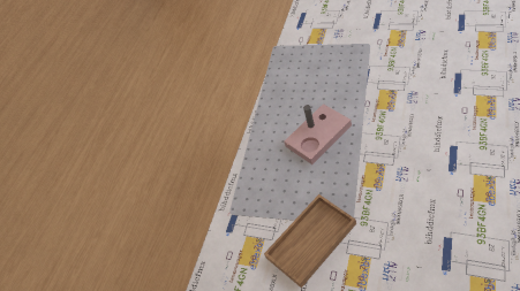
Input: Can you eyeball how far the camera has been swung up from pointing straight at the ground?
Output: 39 degrees
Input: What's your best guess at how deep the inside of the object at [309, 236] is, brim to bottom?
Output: 1.3 cm
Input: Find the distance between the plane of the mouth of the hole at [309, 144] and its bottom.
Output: 0.9 cm
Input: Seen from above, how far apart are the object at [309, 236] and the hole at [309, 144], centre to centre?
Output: 18.6 cm
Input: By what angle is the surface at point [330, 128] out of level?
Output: 1 degree
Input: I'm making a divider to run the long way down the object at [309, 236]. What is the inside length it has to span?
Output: 13.3 cm
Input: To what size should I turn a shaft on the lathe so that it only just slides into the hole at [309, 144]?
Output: 3.5 cm
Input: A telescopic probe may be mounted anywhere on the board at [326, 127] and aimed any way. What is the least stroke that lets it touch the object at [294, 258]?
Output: 7.5 cm
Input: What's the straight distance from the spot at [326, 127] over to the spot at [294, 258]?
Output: 26.4 cm
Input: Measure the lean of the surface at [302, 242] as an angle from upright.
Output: 90 degrees
